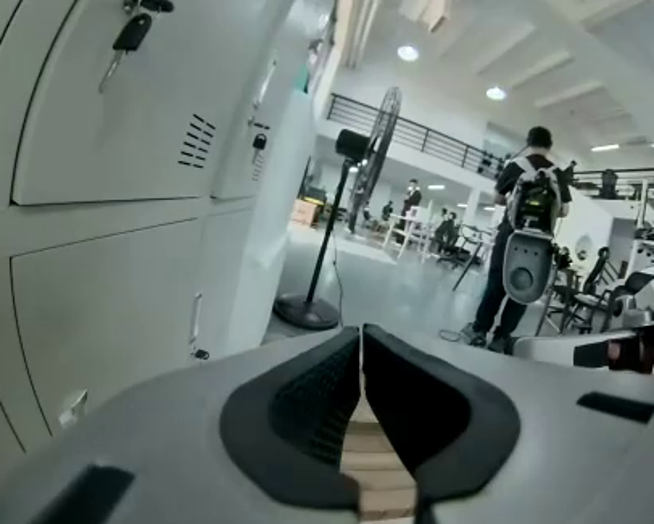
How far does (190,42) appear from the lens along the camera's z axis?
0.160 m

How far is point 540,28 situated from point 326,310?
567.1 centimetres

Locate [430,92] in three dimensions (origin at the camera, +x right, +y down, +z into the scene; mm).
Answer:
(2439, -3941, 4521)

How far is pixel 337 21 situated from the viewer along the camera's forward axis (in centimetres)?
347.3

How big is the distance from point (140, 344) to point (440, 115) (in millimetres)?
6304

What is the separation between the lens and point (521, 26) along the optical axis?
7.384ft

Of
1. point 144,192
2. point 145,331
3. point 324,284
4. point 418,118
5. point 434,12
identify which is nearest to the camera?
point 144,192

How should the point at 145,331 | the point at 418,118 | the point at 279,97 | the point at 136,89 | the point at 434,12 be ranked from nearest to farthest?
the point at 136,89
the point at 145,331
the point at 279,97
the point at 434,12
the point at 418,118

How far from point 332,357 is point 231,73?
13.84 inches

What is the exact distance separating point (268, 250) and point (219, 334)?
0.973ft

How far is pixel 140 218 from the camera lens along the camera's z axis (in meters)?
0.218

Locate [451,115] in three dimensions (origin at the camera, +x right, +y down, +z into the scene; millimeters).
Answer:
(2941, -3383, 4586)

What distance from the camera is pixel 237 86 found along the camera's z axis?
0.287 metres

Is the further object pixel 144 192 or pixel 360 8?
pixel 360 8

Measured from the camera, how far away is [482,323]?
1627mm

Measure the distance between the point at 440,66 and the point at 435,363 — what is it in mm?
6715

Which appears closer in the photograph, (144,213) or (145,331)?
(144,213)

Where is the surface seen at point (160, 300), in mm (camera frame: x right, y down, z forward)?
(-225, 60, 308)

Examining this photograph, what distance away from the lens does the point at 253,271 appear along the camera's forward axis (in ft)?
2.381

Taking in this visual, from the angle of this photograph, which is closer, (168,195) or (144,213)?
(144,213)

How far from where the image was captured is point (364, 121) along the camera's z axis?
5205 mm

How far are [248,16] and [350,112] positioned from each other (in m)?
6.006

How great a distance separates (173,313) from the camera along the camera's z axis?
35.8 cm
